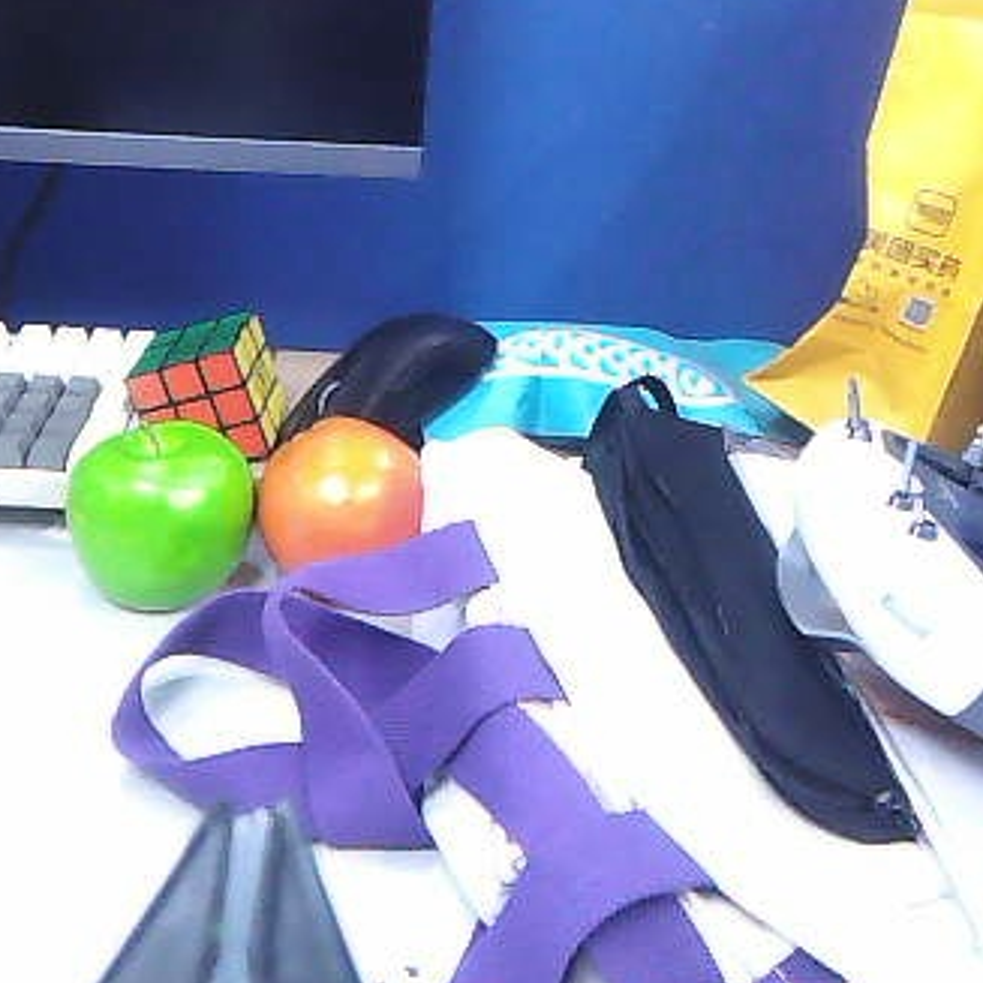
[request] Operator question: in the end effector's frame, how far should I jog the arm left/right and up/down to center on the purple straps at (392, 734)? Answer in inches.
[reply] right 0.3, then down 11.1
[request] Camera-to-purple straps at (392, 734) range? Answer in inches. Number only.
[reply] 17.9
